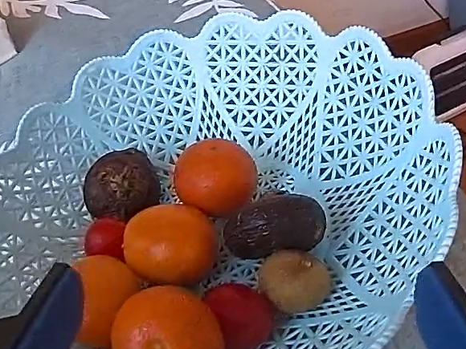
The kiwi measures 3 cm across.
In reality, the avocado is 2 cm wide.
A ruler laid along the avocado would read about 4 cm.
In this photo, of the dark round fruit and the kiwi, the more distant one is the dark round fruit.
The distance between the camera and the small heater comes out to 125 cm.
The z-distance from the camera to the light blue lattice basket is 26 cm.
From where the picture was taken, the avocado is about 19 cm away.
